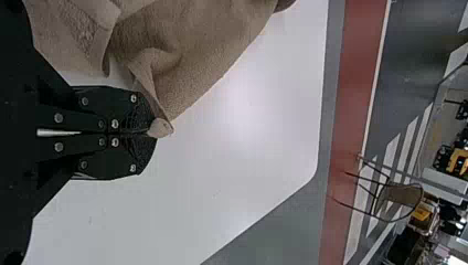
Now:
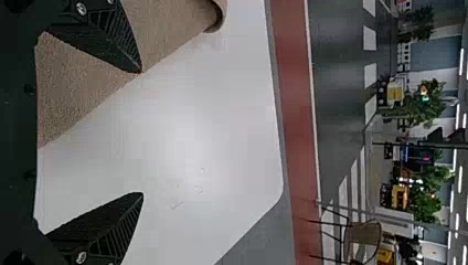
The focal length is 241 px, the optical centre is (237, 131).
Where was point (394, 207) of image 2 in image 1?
[449, 171]
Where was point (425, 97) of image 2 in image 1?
out of view
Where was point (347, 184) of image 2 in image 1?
[398, 142]
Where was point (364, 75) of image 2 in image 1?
[463, 13]
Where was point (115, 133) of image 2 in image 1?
[171, 143]
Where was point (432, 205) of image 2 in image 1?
out of view
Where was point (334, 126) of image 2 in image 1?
[401, 78]
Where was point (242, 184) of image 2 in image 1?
[276, 170]
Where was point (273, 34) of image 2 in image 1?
out of view
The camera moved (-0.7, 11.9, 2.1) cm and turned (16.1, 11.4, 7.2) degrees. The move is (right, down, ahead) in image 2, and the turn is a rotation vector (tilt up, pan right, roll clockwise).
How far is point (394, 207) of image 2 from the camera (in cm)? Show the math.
Same point in image 1: (449, 171)
Lens distortion: small
Without the rotation = (449, 171) rotated by (-16.1, -11.4, -7.2) degrees = (393, 211)
Parallax in y = 211 - 207 = 4 px, too small to triangulate
Depth ≈ 768.3 cm
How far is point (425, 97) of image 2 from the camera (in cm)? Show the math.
Same point in image 1: out of view, so can't triangulate
Depth ≈ 743.8 cm
